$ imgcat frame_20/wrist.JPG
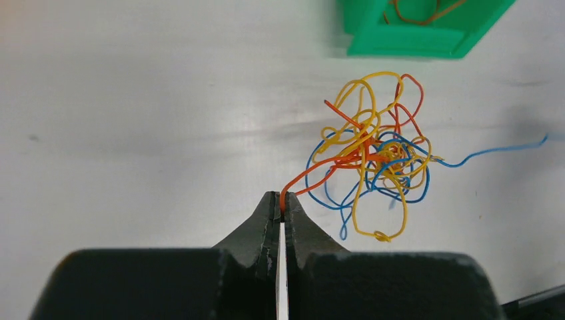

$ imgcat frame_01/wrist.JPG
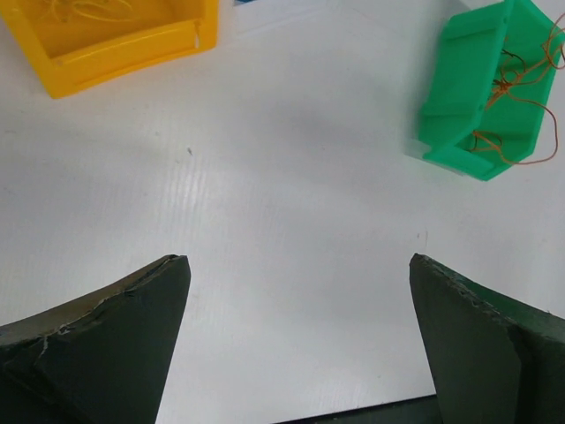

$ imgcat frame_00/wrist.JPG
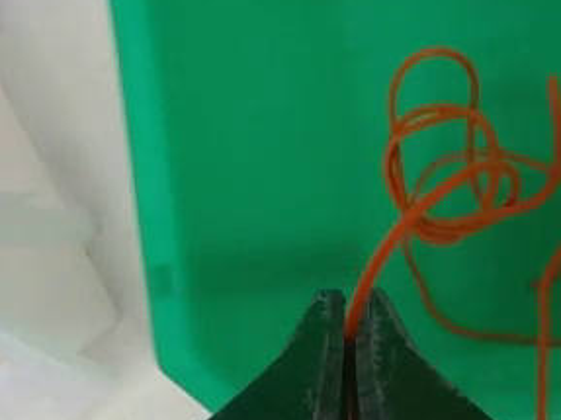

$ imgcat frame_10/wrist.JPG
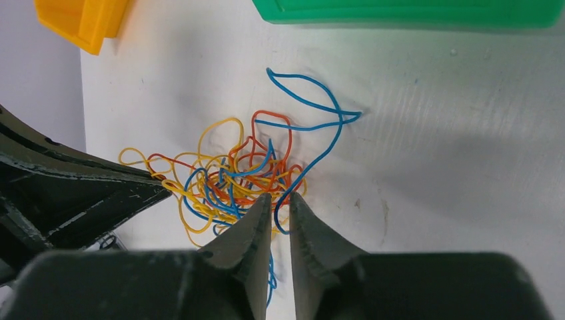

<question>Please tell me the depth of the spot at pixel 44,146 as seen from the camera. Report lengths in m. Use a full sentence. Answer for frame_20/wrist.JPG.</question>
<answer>The spot at pixel 44,146 lies at roughly 0.206 metres from the camera.</answer>
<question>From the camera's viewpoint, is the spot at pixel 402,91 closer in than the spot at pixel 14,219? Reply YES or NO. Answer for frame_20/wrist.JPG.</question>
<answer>NO.</answer>
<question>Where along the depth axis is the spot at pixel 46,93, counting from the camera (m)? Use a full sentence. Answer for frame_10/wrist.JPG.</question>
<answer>The range from the camera to the spot at pixel 46,93 is 0.552 metres.</answer>
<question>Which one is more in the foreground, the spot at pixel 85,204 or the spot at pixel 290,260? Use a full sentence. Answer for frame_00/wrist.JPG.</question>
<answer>Out of the spot at pixel 85,204 and the spot at pixel 290,260, closest to the camera is the spot at pixel 290,260.</answer>
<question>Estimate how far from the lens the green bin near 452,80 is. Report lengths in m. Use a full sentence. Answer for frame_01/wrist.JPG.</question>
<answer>The green bin near 452,80 is at a depth of 0.407 metres.</answer>
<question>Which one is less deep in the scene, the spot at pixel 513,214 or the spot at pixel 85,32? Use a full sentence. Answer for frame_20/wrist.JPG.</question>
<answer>Between the spot at pixel 513,214 and the spot at pixel 85,32, the one closer to the camera is the spot at pixel 85,32.</answer>
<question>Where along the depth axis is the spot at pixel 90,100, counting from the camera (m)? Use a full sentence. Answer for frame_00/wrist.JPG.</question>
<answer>The depth of the spot at pixel 90,100 is 0.292 metres.</answer>
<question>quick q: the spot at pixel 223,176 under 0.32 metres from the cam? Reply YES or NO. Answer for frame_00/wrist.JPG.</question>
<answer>YES.</answer>
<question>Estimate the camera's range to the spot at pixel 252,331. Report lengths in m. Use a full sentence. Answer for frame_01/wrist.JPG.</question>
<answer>The spot at pixel 252,331 is at a depth of 0.384 metres.</answer>
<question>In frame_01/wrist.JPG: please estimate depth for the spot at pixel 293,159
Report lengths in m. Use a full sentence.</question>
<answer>The depth at the spot at pixel 293,159 is 0.371 metres.</answer>
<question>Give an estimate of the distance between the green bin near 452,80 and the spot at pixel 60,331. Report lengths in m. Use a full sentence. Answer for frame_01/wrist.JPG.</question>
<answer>The distance of the green bin near 452,80 from the spot at pixel 60,331 is about 0.435 metres.</answer>
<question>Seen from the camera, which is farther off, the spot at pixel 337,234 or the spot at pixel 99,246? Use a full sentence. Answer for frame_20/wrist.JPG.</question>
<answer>When the spot at pixel 337,234 and the spot at pixel 99,246 are compared by camera distance, the farther is the spot at pixel 337,234.</answer>
